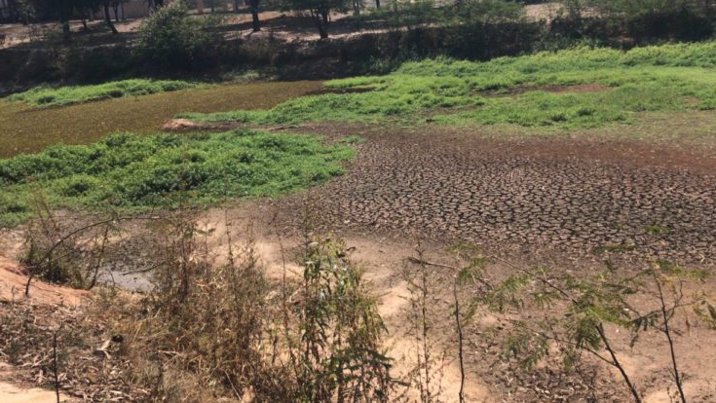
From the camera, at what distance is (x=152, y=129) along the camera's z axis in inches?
888

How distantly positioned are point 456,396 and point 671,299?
3.00m

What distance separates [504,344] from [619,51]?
26948mm

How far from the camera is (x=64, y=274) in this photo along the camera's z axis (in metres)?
9.17

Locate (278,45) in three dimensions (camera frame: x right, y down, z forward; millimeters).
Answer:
(-4588, -9023, 38294)

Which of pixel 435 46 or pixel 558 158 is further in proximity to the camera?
pixel 435 46

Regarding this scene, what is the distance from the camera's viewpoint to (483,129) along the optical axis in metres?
17.9

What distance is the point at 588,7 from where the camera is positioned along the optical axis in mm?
33859

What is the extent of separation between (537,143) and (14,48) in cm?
3724

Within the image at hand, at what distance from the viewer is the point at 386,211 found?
1192 cm

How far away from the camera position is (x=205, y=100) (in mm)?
29107

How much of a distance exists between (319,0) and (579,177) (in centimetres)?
2838

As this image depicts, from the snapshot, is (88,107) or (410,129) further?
(88,107)

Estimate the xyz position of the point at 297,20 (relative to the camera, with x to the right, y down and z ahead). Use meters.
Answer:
(-4.31, -12.96, 47.48)

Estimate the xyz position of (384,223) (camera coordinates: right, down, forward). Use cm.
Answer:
(46, 37, 1137)

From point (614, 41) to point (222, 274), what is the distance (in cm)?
3027

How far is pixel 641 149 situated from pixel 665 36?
67.3 ft

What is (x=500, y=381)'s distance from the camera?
6.72 m

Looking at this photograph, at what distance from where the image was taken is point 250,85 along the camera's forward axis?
34.6m

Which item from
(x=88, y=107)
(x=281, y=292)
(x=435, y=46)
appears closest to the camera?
(x=281, y=292)

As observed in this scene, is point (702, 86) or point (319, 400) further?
point (702, 86)

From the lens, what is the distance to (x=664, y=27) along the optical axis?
104 feet

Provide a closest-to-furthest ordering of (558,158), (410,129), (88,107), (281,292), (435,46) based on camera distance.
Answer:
(281,292)
(558,158)
(410,129)
(88,107)
(435,46)
